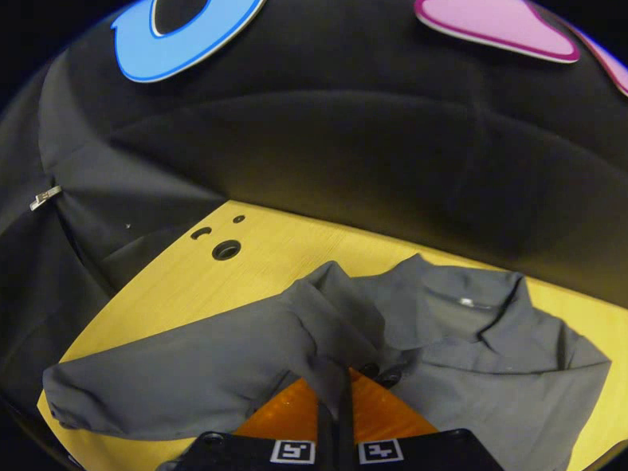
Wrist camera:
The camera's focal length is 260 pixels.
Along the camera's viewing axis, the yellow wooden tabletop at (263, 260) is 40.4 centimetres out.
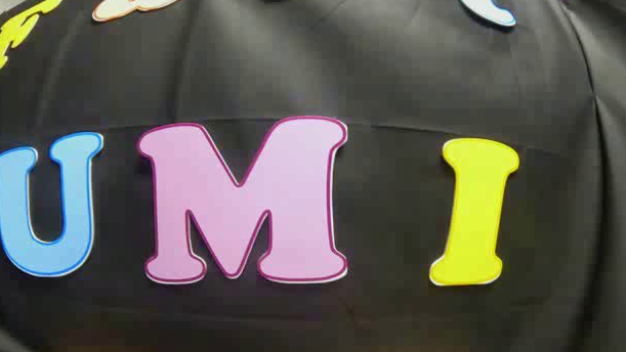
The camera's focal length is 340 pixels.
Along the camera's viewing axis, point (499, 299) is 56.3 centimetres out.
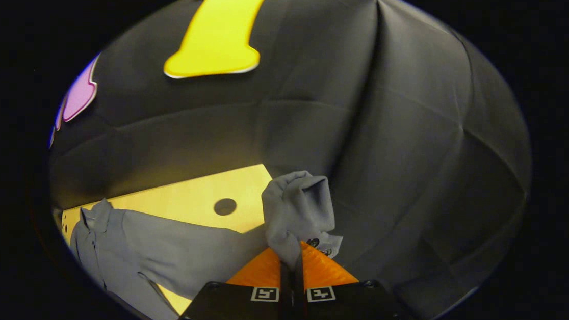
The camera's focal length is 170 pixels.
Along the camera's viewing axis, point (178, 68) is 13.5 centimetres out.
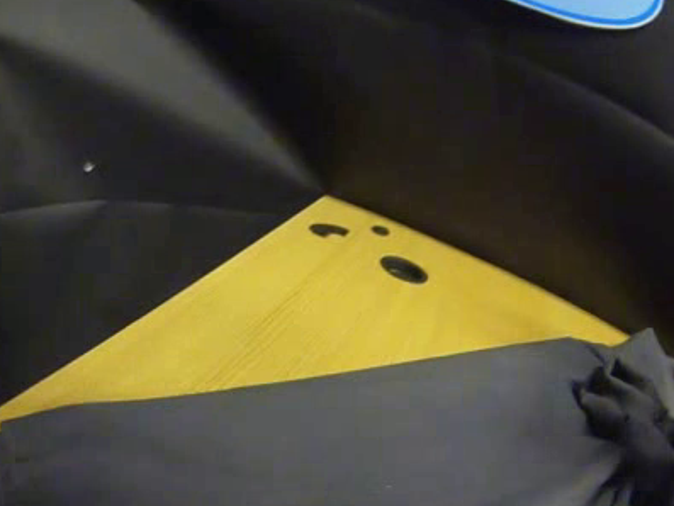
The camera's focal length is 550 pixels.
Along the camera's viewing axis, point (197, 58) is 62.0 centimetres out.
